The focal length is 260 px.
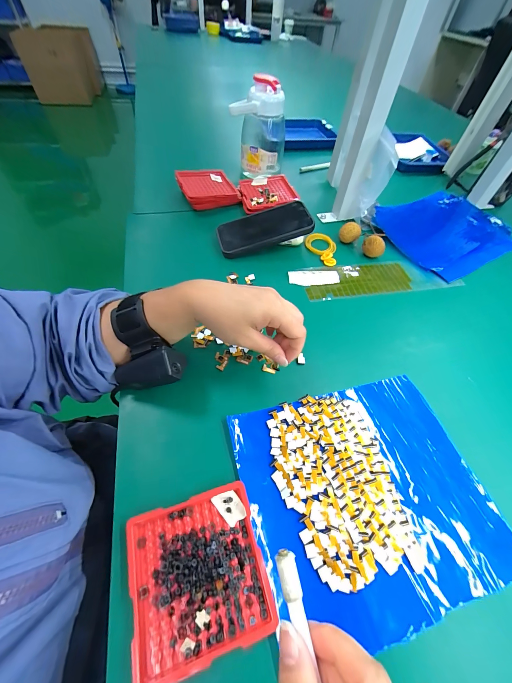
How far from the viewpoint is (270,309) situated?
0.775ft

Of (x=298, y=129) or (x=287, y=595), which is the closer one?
(x=287, y=595)

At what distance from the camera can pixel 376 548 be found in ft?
0.736

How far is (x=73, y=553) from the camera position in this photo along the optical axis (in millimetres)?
225

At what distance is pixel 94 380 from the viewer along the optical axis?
26.4 centimetres

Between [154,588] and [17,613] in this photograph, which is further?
[154,588]

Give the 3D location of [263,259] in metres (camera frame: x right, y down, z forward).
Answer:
(0.013, -0.137, 0.438)

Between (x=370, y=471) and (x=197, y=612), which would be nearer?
(x=197, y=612)

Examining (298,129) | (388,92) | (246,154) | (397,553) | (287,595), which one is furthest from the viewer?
(298,129)

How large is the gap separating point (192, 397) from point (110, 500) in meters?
0.141

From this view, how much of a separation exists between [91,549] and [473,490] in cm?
36.6

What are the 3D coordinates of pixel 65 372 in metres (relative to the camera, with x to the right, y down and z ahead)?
(-0.193, 0.032, 0.265)

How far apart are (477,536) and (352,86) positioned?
662 mm

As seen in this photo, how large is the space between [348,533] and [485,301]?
0.440m

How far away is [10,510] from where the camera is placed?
0.178 m

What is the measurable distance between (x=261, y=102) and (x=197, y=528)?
670 mm

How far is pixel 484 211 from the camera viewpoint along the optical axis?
0.586 metres

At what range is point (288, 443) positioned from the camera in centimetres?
26.9

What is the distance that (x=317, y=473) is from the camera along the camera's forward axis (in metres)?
0.253

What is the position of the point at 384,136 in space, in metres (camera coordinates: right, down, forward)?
(0.204, -0.325, 0.416)

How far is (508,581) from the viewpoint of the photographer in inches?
8.57

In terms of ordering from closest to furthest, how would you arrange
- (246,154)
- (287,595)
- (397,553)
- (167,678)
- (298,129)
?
(287,595) → (167,678) → (397,553) → (246,154) → (298,129)

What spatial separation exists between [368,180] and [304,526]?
0.526 meters
